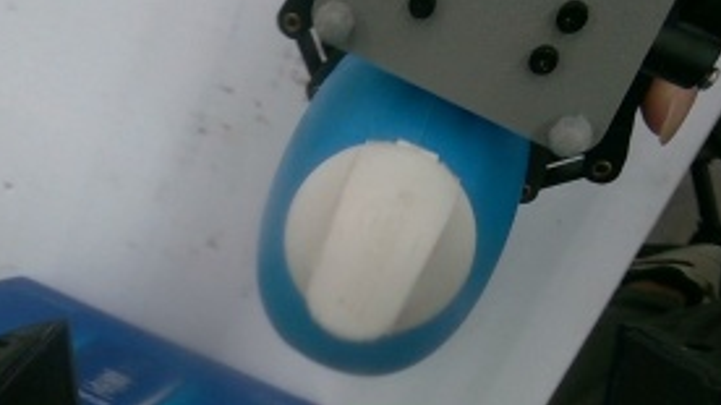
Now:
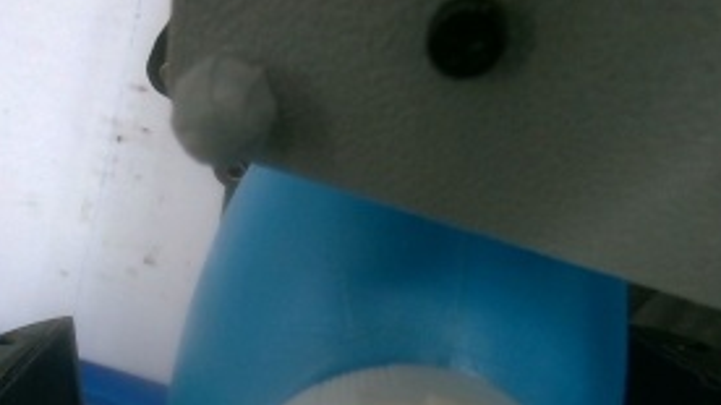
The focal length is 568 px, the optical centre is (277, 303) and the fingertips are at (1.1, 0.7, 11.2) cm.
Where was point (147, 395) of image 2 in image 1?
[193, 364]
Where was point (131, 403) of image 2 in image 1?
[179, 367]
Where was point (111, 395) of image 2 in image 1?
[160, 357]
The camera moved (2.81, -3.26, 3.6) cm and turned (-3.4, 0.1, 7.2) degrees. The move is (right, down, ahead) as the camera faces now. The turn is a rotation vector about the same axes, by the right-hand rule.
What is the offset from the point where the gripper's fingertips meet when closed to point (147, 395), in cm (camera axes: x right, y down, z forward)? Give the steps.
Match in image 1: (193, 364)
Lens distortion: small
Corrected for the turn = (193, 364) rotated by (3.4, -0.1, -7.2) degrees = (199, 340)
Disparity in y = 340 - 395 = -55 px
Pixels from centre = 340 - 303 = 37 px
Depth = (focal length * move down - pixels from centre * move ahead) / disparity = (568 * (-3.26) - 37 * 3.6) / (-55) = (-1851.68 - 133.2) / (-55) = -1984.88 / (-55) = 36.1 cm
Right of the camera = (x - centre x) * depth / focal length = (147 - 277) * 36.1 / 568 = -8.3 cm
Down from the camera = (y - centre y) * depth / focal length = (395 - 303) * 36.1 / 568 = 5.8 cm
From the fingertips = (right, down, depth) - fingertips = (-8.3, 5.8, 36.1) - (1.1, 0.7, 11.2) = (-9.4, 5.1, 24.9) cm
Is that point where the fingertips would close? no
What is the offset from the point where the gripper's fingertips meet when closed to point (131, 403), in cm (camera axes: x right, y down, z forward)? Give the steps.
Match in image 1: (179, 367)
Lens distortion: small
Corrected for the turn = (179, 367) rotated by (3.4, -0.1, -7.2) degrees = (185, 345)
Disparity in y = 345 - 403 = -58 px
Pixels from centre = 345 - 303 = 42 px
Depth = (focal length * move down - pixels from centre * move ahead) / disparity = (568 * (-3.26) - 42 * 3.6) / (-58) = (-1851.68 - 151.2) / (-58) = -2002.88 / (-58) = 34.5 cm
Right of the camera = (x - centre x) * depth / focal length = (131 - 277) * 34.5 / 568 = -8.9 cm
Down from the camera = (y - centre y) * depth / focal length = (403 - 303) * 34.5 / 568 = 6.1 cm
From the fingertips = (right, down, depth) - fingertips = (-8.9, 6.1, 34.5) - (1.1, 0.7, 11.2) = (-10.0, 5.4, 23.3) cm
Is that point where the fingertips would close? no
